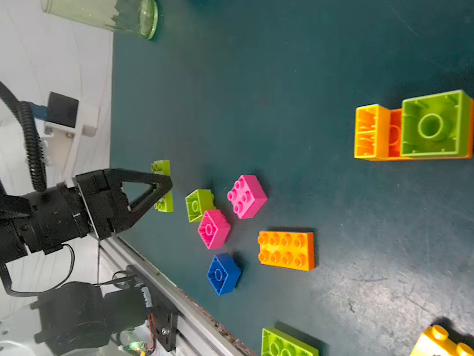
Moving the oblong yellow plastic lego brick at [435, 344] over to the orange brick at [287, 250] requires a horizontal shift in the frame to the left.
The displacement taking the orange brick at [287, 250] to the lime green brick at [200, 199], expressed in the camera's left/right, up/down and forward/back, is 106 mm to the left, 48 mm up and 88 mm forward.
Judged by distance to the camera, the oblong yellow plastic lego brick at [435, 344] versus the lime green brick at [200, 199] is closer.
